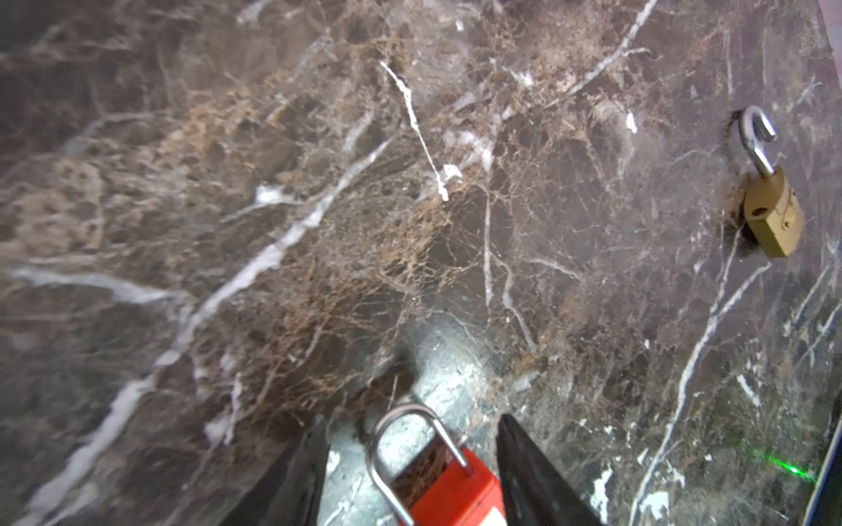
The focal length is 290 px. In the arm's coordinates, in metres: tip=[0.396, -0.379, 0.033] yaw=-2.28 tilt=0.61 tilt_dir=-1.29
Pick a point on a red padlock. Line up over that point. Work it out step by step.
Red padlock: at (463, 499)
Spot straight below the gripper: (386, 405)
Gap right in the image ≈ 0.025 m
Gap up in the image ≈ -0.031 m
Image right, in the arm's axes = (cos(yaw), sin(yaw)) = (cos(-2.28), sin(-2.28)) = (-0.651, -0.759)
Image up, in the arm's axes = (-sin(yaw), cos(yaw)) = (0.759, -0.651)
Move = gap right × image right + gap up × image up = 0.025 × (-0.651, -0.759) + (-0.031) × (0.759, -0.651) = (-0.040, 0.001) m
Goal = tip + move = (0.396, -0.379) + (-0.040, 0.001) = (0.356, -0.378) m
Distance to move = √((-0.040)² + 0.001²) = 0.040 m
Lined up before moving (within 0.02 m)? 0.040 ≥ 0.02, so no
